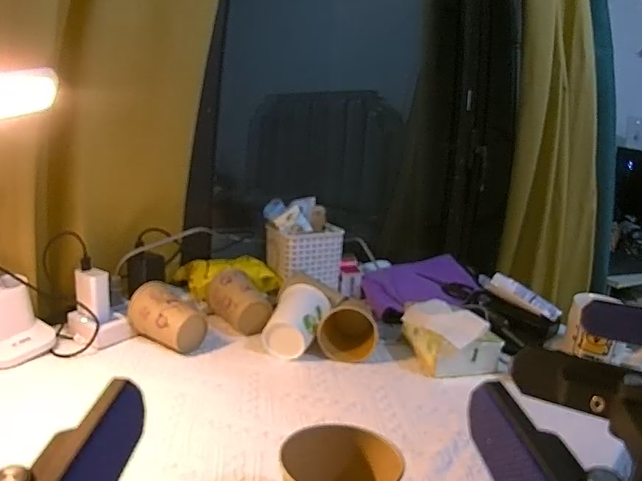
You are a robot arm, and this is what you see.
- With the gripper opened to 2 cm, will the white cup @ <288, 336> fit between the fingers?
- no
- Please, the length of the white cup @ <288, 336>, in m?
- My estimate is 0.100 m.
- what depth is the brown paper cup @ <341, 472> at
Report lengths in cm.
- Looks like 27.9 cm.
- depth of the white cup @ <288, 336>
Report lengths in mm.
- It's roughly 522 mm from the lens.
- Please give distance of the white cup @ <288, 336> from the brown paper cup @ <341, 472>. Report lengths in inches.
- Best guess: 9.9 in.
